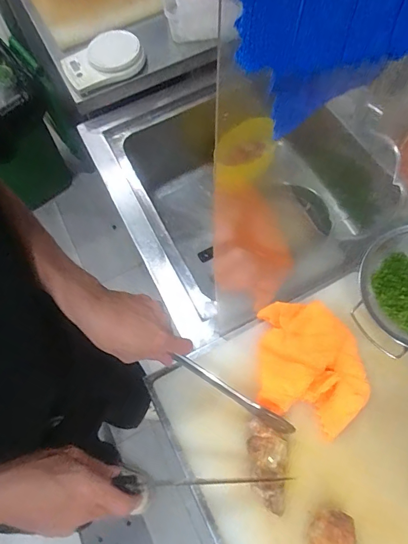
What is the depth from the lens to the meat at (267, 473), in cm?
54.2
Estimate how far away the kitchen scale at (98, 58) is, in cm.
93.7
